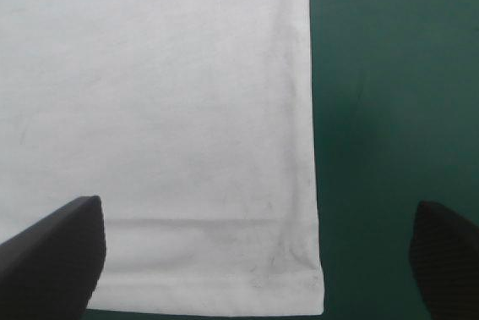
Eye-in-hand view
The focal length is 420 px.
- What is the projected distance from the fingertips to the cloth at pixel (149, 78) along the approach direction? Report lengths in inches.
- Roughly 4.2 in.
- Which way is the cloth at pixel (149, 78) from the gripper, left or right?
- Left.
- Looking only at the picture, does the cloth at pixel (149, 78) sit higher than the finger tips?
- Yes.
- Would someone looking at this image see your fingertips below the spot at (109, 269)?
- No.
